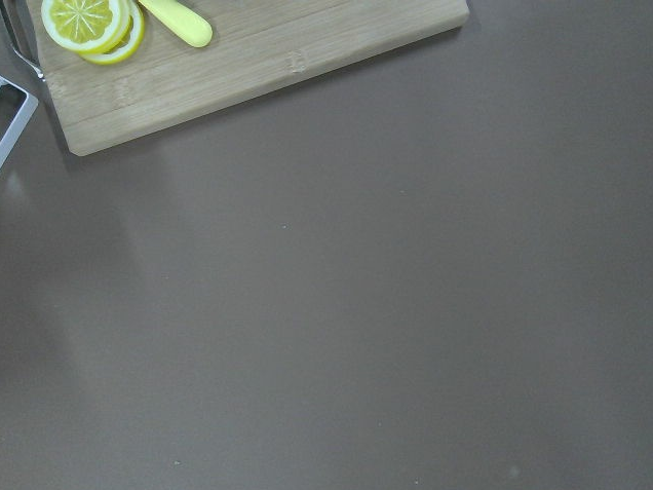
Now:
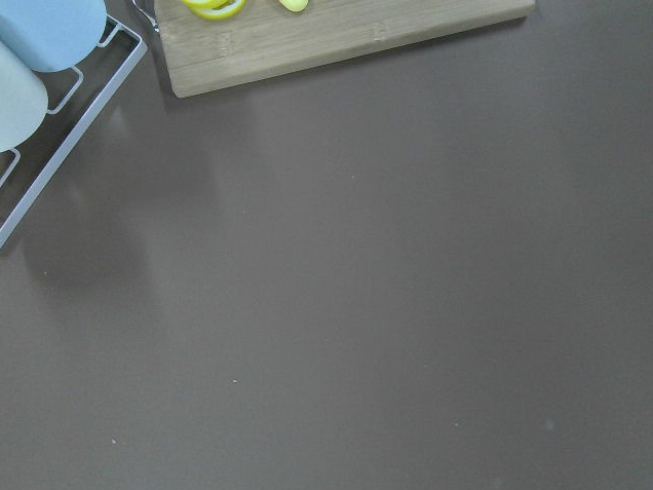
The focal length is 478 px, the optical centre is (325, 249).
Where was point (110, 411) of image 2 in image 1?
out of view
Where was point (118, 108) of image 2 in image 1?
[14, 173]
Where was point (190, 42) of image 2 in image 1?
[83, 93]
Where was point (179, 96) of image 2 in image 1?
[78, 155]
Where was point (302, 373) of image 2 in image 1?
[247, 446]
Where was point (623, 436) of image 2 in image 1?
[591, 474]
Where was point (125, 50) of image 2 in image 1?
[13, 107]
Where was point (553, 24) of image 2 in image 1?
[492, 31]
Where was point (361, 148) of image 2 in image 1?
[290, 194]
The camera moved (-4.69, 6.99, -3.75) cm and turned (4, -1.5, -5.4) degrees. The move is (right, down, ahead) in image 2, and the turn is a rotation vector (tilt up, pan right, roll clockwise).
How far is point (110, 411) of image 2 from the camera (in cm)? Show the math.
In image 1: out of view, so can't triangulate
Depth ≈ 39.4 cm
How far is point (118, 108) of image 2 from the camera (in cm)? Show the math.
In image 1: (14, 173)
Lens distortion: small
Corrected for the turn = (14, 173) rotated by (-4, 1.5, 5.4) degrees = (41, 180)
Parallax in x = 41 - 118 = -77 px
Pixels from centre = 41 - 325 = -284 px
Depth = (focal length · move right - pixels from centre · move ahead) / parallax = (478 · (-4.69) - (-284) · (-3.75)) / (-77) = (-2241.82 - 1065) / (-77) = -3306.82 / (-77) = 42.9 cm
